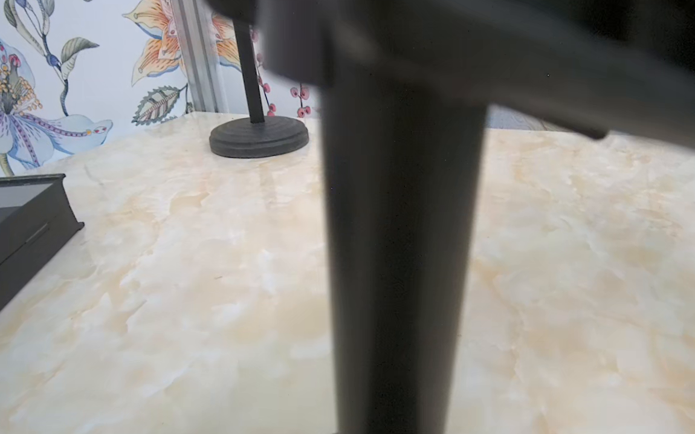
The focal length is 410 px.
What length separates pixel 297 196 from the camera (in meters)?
0.363

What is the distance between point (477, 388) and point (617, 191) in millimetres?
262

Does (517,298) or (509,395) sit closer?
(509,395)

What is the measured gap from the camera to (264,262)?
27.3cm

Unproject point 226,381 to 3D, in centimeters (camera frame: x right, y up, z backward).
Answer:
(-5.3, -7.0, -18.5)

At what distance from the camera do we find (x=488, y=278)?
0.783 ft

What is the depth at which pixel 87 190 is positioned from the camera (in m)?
0.397

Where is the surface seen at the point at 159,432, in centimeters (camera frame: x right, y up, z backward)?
(-7.4, -8.1, -16.4)

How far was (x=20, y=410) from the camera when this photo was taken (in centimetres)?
18.0

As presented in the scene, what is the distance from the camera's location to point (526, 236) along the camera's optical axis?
28.0 cm

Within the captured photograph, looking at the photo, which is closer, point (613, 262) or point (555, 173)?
point (613, 262)

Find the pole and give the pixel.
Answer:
(397,280)

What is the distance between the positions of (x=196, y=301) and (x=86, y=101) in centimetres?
43.2

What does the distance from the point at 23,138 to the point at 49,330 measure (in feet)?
1.162

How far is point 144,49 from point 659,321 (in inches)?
26.88

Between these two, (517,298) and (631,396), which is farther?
(517,298)

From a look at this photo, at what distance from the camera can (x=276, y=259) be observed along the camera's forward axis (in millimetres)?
276

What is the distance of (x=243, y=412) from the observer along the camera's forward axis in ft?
0.553
